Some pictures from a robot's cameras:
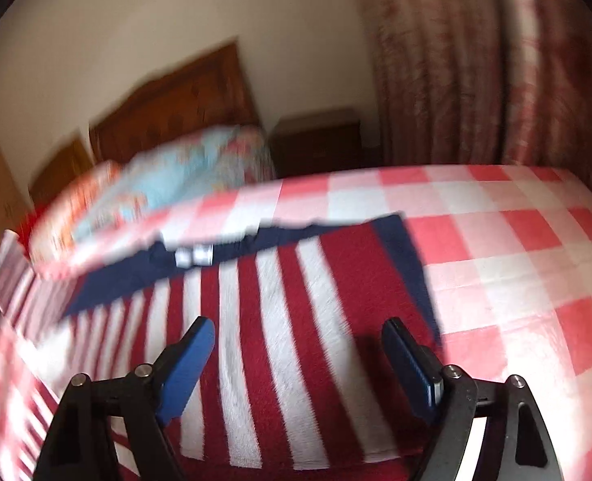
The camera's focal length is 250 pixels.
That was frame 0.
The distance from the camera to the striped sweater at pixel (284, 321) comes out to 14.4 centimeters.
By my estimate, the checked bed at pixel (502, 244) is 15.2 centimeters from the camera.
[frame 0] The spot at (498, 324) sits 11.1 centimeters from the camera.
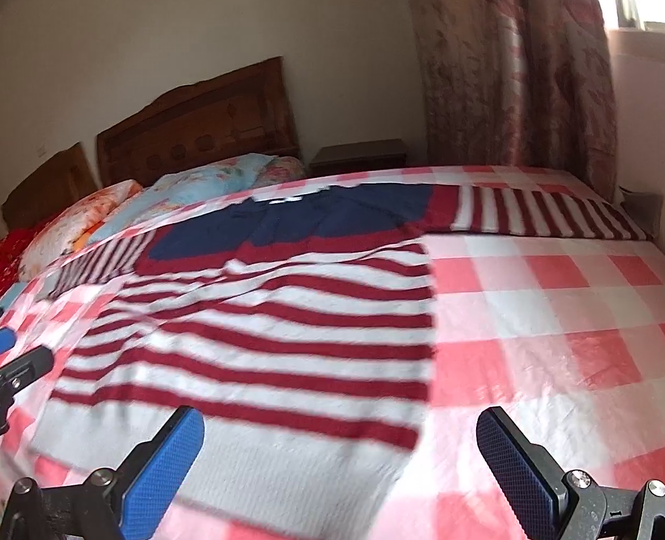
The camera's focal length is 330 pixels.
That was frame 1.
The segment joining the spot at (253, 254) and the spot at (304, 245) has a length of 6.1 centimeters.
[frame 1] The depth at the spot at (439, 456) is 15.2 centimeters.
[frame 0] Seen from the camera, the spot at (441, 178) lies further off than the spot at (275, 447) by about 14.3 centimeters.
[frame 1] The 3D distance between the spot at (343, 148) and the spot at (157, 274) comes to 152.3 centimeters.
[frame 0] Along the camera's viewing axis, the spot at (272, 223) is 22.8 centimeters out.
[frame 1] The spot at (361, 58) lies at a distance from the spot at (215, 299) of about 172.8 centimeters.
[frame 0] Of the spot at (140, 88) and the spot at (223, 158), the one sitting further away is the spot at (140, 88).
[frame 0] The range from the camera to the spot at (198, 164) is 101.4 centimeters.
